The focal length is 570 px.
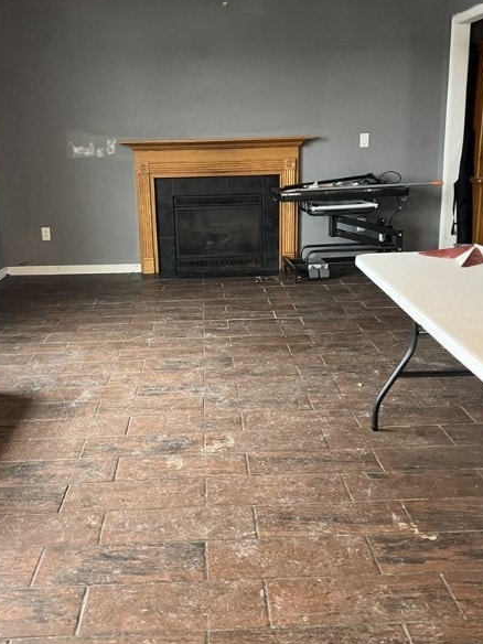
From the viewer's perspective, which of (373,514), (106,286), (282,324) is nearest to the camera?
(373,514)

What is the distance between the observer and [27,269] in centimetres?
534

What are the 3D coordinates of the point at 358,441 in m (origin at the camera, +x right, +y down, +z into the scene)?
(0.49, 0.50, 2.46)

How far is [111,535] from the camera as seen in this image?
1904mm

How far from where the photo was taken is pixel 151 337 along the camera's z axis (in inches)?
145

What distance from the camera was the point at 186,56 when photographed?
492 centimetres

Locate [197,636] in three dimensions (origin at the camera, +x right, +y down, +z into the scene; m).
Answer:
(-0.11, 0.82, 1.53)

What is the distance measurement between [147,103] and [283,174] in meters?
1.39

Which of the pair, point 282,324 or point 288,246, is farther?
point 288,246

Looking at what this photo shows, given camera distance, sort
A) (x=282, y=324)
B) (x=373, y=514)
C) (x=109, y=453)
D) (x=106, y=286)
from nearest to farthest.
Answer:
(x=373, y=514) < (x=109, y=453) < (x=282, y=324) < (x=106, y=286)

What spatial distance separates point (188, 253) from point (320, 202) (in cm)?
133

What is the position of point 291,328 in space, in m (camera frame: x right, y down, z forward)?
(0.33, 0.04, 3.85)

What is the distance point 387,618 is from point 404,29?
192 inches

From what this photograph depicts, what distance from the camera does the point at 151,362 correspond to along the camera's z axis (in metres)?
3.29

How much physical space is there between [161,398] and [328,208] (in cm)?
266

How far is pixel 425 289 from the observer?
6.83ft

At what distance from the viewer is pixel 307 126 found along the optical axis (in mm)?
5155

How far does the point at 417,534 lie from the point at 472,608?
303 mm

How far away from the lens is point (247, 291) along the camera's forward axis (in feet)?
15.5

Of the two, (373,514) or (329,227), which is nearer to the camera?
(373,514)

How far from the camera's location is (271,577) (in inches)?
68.0

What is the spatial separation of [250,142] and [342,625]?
4.24 metres

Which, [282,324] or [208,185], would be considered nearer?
[282,324]
